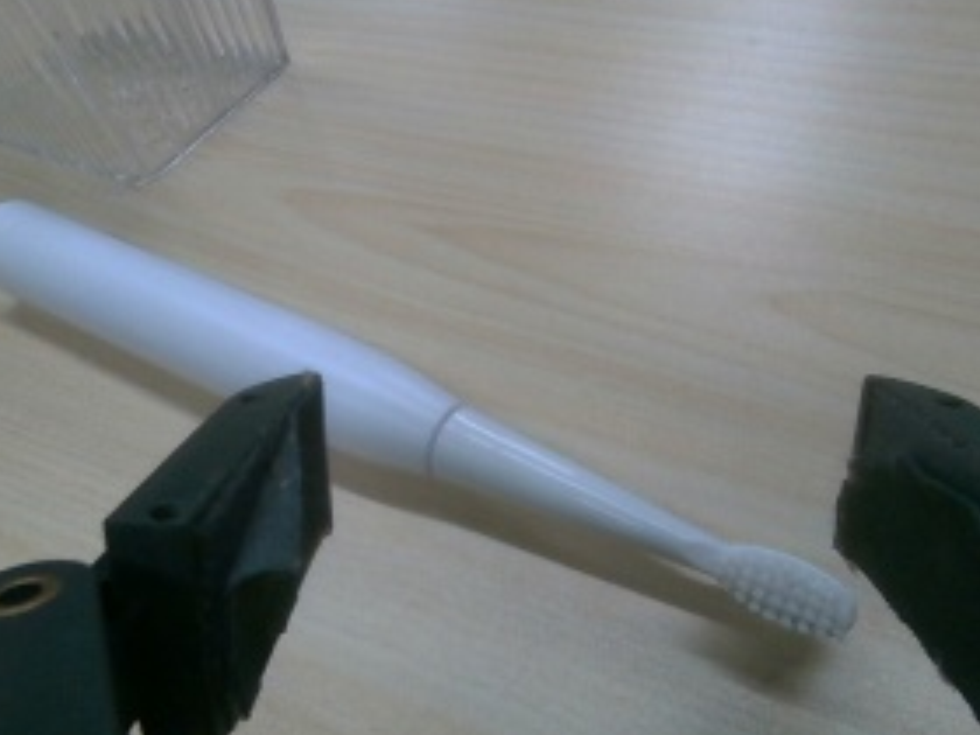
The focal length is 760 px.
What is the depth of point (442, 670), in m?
0.14
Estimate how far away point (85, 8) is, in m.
0.20
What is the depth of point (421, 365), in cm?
18.7
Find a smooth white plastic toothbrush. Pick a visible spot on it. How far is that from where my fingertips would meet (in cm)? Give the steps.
Where the fingertips would meet: at (576, 411), depth ≈ 11.2 cm
Smooth white plastic toothbrush: at (180, 320), depth ≈ 17.7 cm
Ahead = object depth − fingertip depth = 17.7 − 11.2 = 6.5 cm
Right of the fingertips ≈ -8.7 cm
Down from the fingertips ≈ -1.7 cm
Straight-line distance = √(ahead² + right² + down²) = √(6.5² + (-8.7)² + (-1.7)²) = 11.0 cm
